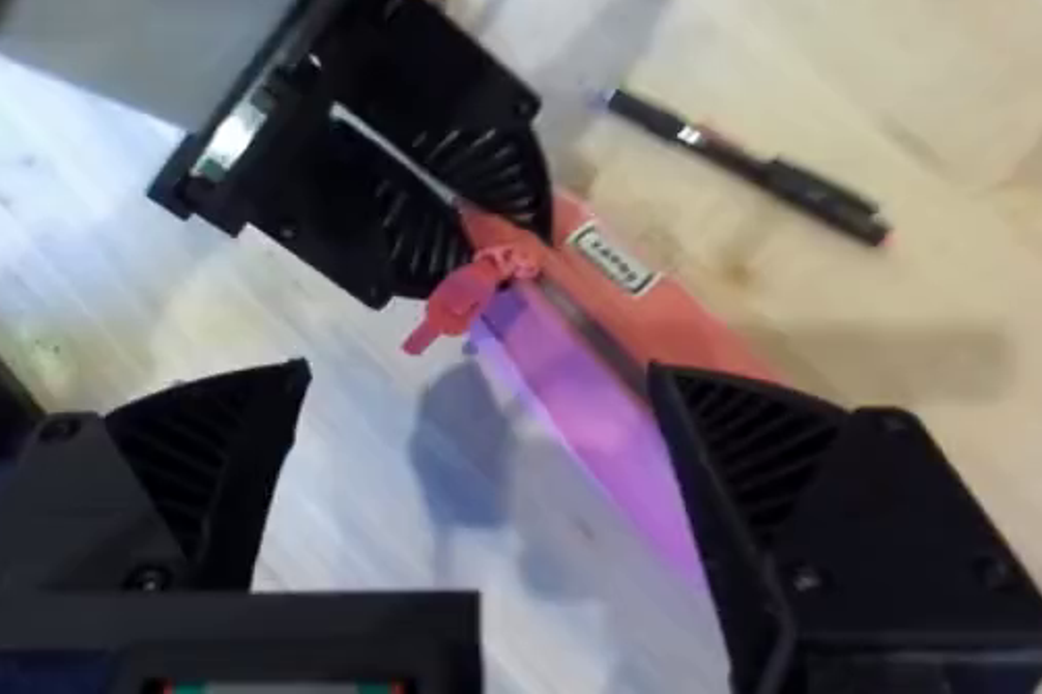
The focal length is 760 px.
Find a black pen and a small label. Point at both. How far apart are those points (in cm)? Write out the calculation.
Black pen: pixel (790, 183), depth ≈ 31.6 cm
Small label: pixel (624, 270), depth ≈ 29.5 cm
Offset across the image ≈ 8.2 cm
Depth offset = 31.6 − 29.5 = 2.1 cm
Straight-line distance = √(offset across the image² + depth offset²) = √(8.2² + 2.1²) = 8.5 cm
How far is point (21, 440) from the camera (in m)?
0.400
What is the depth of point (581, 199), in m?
0.314
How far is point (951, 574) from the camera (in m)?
0.110
